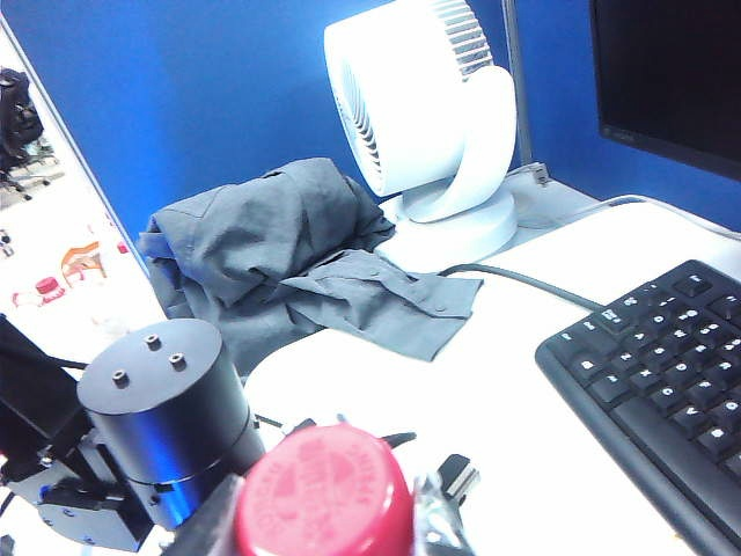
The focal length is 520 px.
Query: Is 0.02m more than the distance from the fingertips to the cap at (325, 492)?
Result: yes
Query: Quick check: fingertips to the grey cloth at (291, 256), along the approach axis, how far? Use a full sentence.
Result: The forward offset of the grey cloth at (291, 256) from the gripper's fingertips along the approach axis is 39.5cm.
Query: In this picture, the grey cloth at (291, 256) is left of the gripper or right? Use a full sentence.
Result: The side of the gripper that the grey cloth at (291, 256) is on is the left.
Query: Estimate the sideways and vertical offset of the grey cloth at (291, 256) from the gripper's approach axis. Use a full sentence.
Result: To line the gripper up with the grey cloth at (291, 256) in its own frame, it should move 8.5cm to the left and 17.6cm down.
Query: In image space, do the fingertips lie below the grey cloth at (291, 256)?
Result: Yes.
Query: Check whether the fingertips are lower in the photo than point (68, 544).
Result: No.
